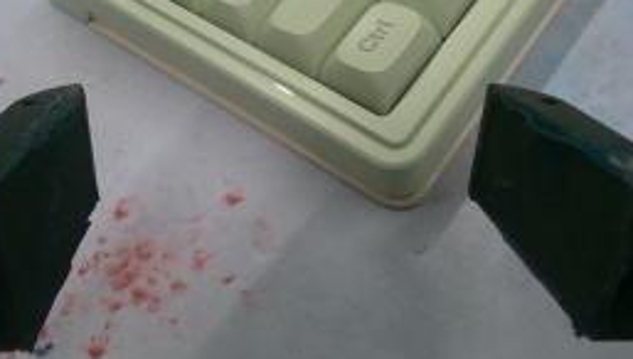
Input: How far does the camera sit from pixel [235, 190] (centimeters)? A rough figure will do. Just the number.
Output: 14
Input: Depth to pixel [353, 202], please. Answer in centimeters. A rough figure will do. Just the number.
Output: 13
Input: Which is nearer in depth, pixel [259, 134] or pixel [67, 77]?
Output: pixel [259, 134]
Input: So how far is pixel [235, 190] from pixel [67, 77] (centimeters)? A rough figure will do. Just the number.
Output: 8
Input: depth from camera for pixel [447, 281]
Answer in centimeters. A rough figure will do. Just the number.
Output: 12
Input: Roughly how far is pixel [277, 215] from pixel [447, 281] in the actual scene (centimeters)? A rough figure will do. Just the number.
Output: 4
